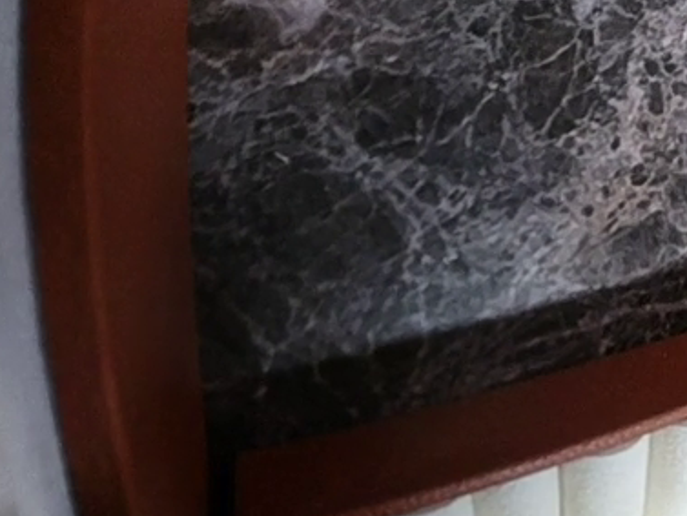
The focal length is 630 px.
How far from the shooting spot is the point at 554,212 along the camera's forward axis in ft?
0.325

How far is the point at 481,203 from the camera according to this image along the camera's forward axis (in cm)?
9.7

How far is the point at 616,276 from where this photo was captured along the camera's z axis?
0.103 metres

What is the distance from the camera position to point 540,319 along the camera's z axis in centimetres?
10.3

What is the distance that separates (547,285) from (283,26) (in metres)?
0.059

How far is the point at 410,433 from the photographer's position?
93 millimetres

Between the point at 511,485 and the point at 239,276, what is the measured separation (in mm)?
50

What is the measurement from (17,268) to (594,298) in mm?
95

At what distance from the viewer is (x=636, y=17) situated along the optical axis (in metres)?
0.094

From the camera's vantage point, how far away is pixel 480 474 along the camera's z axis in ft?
0.264

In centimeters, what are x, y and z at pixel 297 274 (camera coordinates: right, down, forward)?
(-0.7, 0.2, 9.5)

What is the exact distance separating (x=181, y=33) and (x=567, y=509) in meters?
0.088

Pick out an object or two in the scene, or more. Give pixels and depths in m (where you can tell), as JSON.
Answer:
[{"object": "reddish-brown box", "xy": [108, 245], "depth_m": 0.037}, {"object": "ring tray", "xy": [594, 411]}]

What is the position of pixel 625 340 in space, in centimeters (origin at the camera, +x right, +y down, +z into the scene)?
(5.2, 1.4, 10.6)

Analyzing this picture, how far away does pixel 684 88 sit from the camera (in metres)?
0.098
